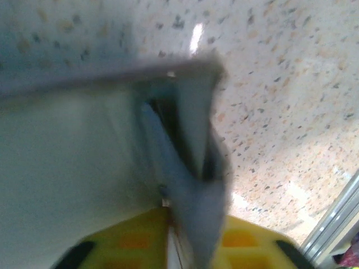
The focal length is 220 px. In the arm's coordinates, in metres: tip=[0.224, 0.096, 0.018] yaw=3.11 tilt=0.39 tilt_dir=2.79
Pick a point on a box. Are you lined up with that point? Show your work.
Box: at (85, 157)
Going straight down, the gripper lands at: (175, 200)
Error right in the image ≈ -0.030 m
Error up in the image ≈ 0.035 m
Image right, in the arm's axes = (cos(yaw), sin(yaw)) = (cos(3.11), sin(3.11)) = (-1.000, 0.032)
Image up, in the arm's axes = (-sin(yaw), cos(yaw)) = (-0.032, -1.000)
Move = error right * image right + error up * image up = -0.030 * (-1.000, 0.032) + 0.035 * (-0.032, -1.000) = (0.029, -0.036) m
Goal = tip + move = (0.224, 0.096) + (0.029, -0.036) = (0.253, 0.060) m
Distance to move = sqrt(0.029^2 + (-0.036)^2) = 0.046 m
Lined up (within 0.02 m)? 0.046 >= 0.02, so no
